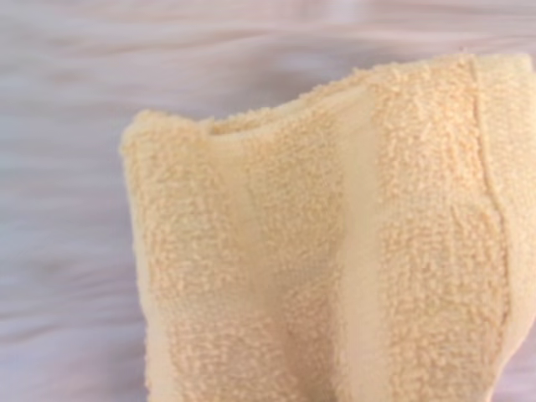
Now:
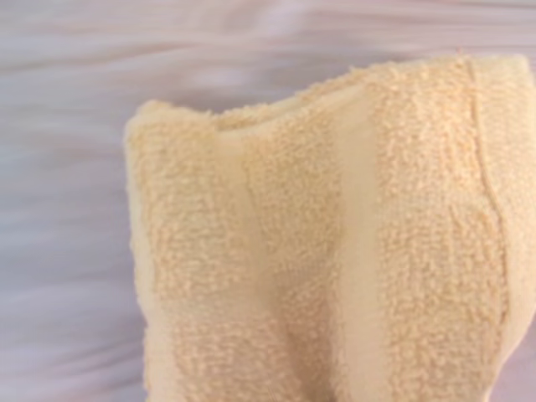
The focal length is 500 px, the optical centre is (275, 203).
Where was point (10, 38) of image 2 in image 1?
[110, 26]
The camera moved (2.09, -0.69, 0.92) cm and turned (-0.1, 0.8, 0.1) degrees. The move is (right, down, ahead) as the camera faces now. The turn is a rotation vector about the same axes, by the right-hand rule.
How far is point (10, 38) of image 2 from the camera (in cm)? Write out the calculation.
Match in image 1: (110, 26)
Lens distortion: small
Corrected for the turn = (110, 26) rotated by (0.1, -0.8, -0.1) degrees = (102, 24)
Parallax in x = 102 − 10 = 92 px
Pixels from centre = 102 − 275 = -173 px
Depth = (focal length × move right − pixels from centre × move ahead) / parallax = (500 × 2.09 − (-173) × 0.92) / 92 = (1045 − (-159.16)) / 92 = 1204.16 / 92 = 13.1 cm
